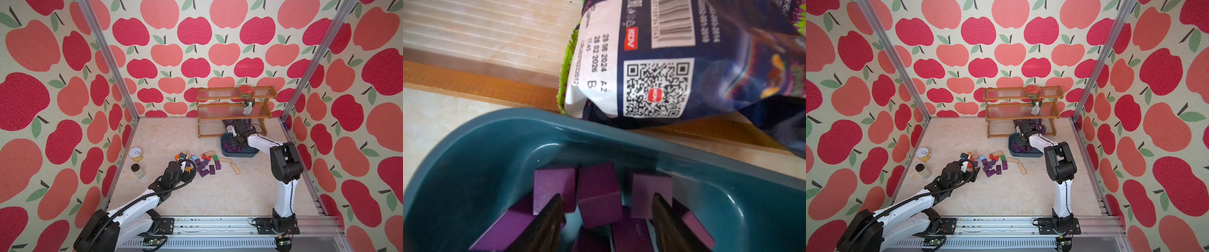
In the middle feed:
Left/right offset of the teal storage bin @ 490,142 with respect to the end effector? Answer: I'd say 6.6 cm left.
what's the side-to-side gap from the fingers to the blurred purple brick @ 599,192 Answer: 0.4 cm left.
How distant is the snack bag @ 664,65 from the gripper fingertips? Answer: Something like 8.5 cm.
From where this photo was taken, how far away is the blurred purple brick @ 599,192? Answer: Roughly 9.0 cm from the viewpoint.
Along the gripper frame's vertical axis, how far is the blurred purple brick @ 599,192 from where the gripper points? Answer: I'd say 1.0 cm up.
